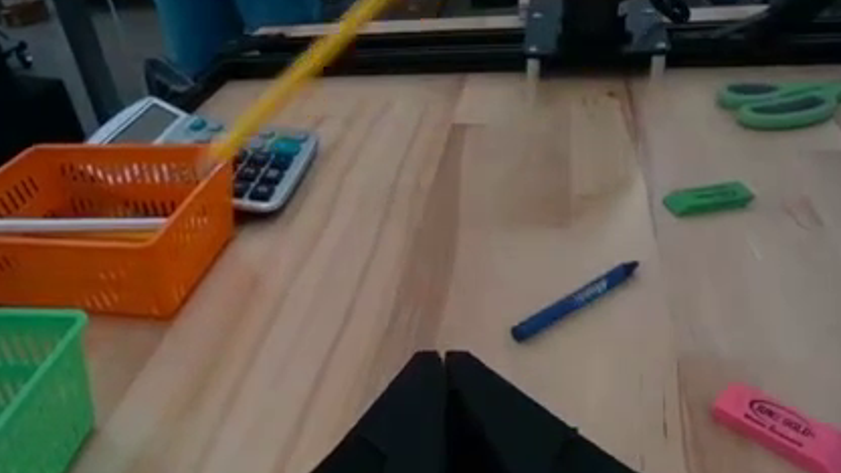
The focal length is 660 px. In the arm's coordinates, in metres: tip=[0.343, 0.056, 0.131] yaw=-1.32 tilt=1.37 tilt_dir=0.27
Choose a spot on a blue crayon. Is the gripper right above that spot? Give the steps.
Blue crayon: pixel (542, 320)
Spot straight below the gripper: below the picture
Error right in the picture: about 0.052 m
Error up in the picture: about 0.181 m
Picture right, in the arm's axes = (cos(yaw), sin(yaw)) = (cos(-1.32), sin(-1.32)) = (0.248, -0.969)
Picture up, in the arm's axes = (-sin(yaw), cos(yaw)) = (0.969, 0.248)
Move = error right * picture right + error up * picture up = 0.052 * (0.248, -0.969) + 0.181 * (0.969, 0.248) = (0.188, -0.005) m
Goal = tip + move = (0.343, 0.056) + (0.188, -0.005) = (0.531, 0.051) m
Length of the move = sqrt(0.188^2 + (-0.005)^2) = 0.188 m
Lined up (within 0.02 m)? 0.188 >= 0.02, so no
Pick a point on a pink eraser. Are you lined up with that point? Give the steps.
Pink eraser: pixel (803, 439)
Spot straight below the gripper: below the picture
Error right in the picture: about 0.135 m
Error up in the picture: about 0.096 m
Picture right, in the arm's axes = (cos(yaw), sin(yaw)) = (cos(-1.32), sin(-1.32)) = (0.248, -0.969)
Picture up, in the arm's axes = (-sin(yaw), cos(yaw)) = (0.969, 0.248)
Move = error right * picture right + error up * picture up = 0.135 * (0.248, -0.969) + 0.096 * (0.969, 0.248) = (0.127, -0.107) m
Goal = tip + move = (0.343, 0.056) + (0.127, -0.107) = (0.470, -0.051) m
Length of the move = sqrt(0.127^2 + (-0.107)^2) = 0.166 m
Lined up (within 0.02 m)? 0.166 >= 0.02, so no
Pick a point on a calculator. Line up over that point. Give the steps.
Calculator: pixel (273, 160)
Spot straight below the gripper: below the picture
Error right in the picture: about -0.107 m
Error up in the picture: about 0.361 m
Picture right, in the arm's axes = (cos(yaw), sin(yaw)) = (cos(-1.32), sin(-1.32)) = (0.248, -0.969)
Picture up, in the arm's axes = (-sin(yaw), cos(yaw)) = (0.969, 0.248)
Move = error right * picture right + error up * picture up = -0.107 * (0.248, -0.969) + 0.361 * (0.969, 0.248) = (0.323, 0.193) m
Goal = tip + move = (0.343, 0.056) + (0.323, 0.193) = (0.666, 0.249) m
Length of the move = sqrt(0.323^2 + 0.193^2) = 0.376 m
Lined up to begin with (within 0.02 m)? 0.376 >= 0.02, so no
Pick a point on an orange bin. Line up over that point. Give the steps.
Orange bin: pixel (67, 180)
Spot straight below the gripper: below the picture
Error right in the picture: about -0.237 m
Error up in the picture: about 0.320 m
Picture right, in the arm's axes = (cos(yaw), sin(yaw)) = (cos(-1.32), sin(-1.32)) = (0.248, -0.969)
Picture up, in the arm's axes = (-sin(yaw), cos(yaw)) = (0.969, 0.248)
Move = error right * picture right + error up * picture up = -0.237 * (0.248, -0.969) + 0.320 * (0.969, 0.248) = (0.251, 0.309) m
Goal = tip + move = (0.343, 0.056) + (0.251, 0.309) = (0.594, 0.365) m
Length of the move = sqrt(0.251^2 + 0.309^2) = 0.398 m
Lined up to begin with (within 0.02 m)? 0.398 >= 0.02, so no
